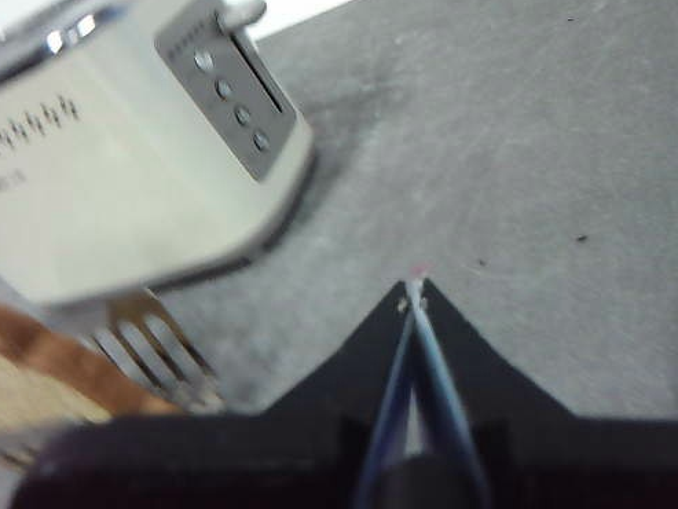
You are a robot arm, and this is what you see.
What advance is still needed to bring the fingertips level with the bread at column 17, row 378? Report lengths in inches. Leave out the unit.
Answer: 4.1
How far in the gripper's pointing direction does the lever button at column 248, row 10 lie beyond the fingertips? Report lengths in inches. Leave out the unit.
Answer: 11.8
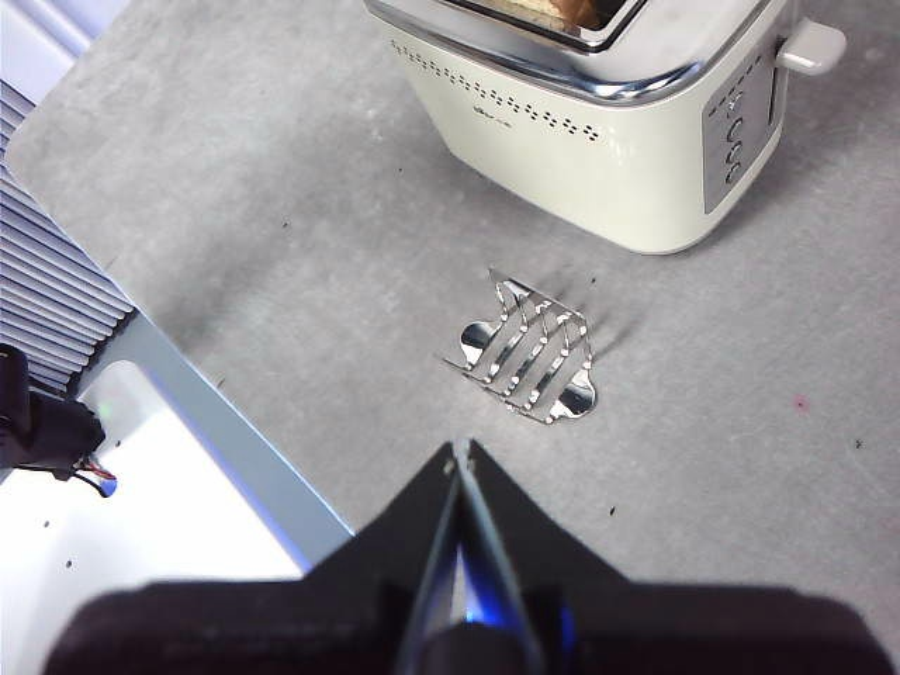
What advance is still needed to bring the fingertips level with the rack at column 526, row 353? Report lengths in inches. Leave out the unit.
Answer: 12.8
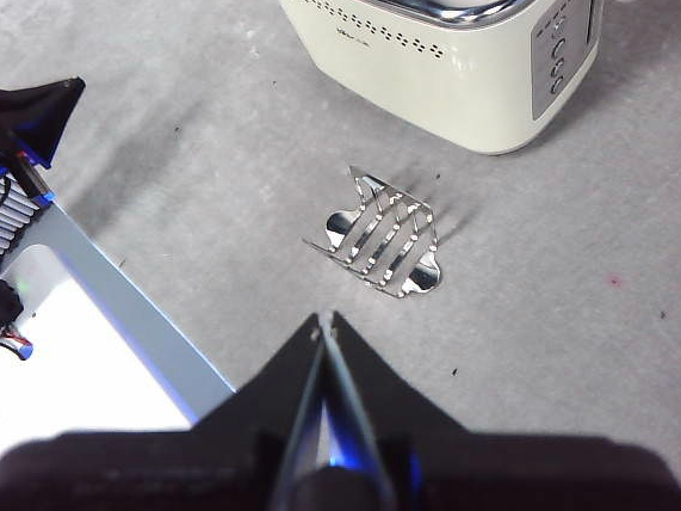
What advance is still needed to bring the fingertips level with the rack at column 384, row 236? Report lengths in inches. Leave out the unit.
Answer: 12.8
